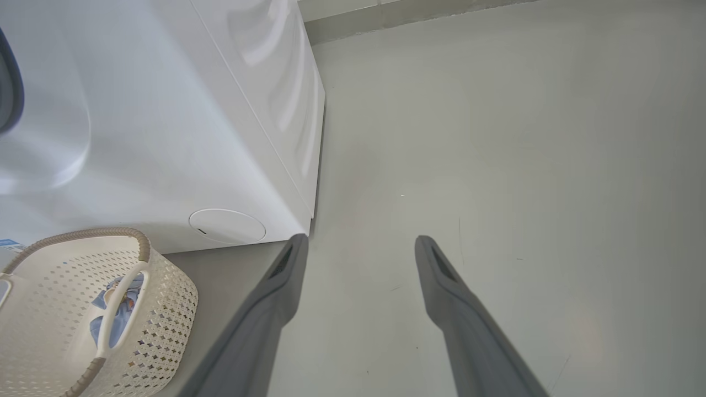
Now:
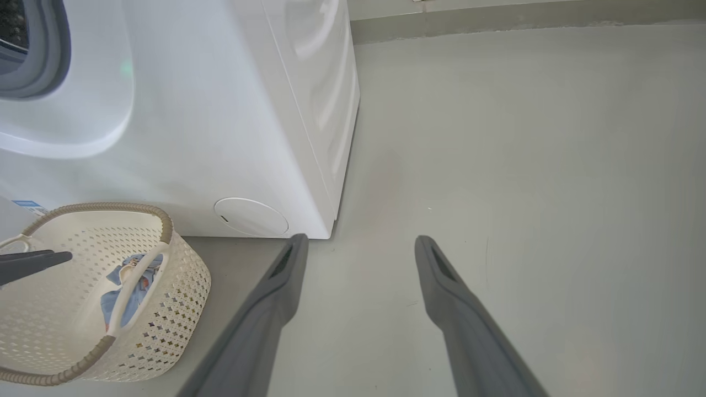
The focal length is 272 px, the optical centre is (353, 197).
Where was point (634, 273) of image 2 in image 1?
[596, 231]
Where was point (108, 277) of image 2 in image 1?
[93, 303]
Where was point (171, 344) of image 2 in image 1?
[164, 359]
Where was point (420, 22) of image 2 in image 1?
[377, 15]
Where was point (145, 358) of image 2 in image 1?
[140, 376]
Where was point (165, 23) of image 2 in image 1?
[106, 50]
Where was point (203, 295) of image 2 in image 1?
[191, 309]
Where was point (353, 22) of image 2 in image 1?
[307, 23]
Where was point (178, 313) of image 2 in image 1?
[168, 328]
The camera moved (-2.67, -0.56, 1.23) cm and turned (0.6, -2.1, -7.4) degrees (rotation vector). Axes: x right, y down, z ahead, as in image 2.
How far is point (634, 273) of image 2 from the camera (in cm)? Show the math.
In image 1: (596, 231)
Lens distortion: too large to triangulate
Depth by eye ~ 33.3 cm
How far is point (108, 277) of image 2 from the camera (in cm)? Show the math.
In image 1: (93, 303)
Lens distortion: too large to triangulate
Depth by eye ~ 35.5 cm
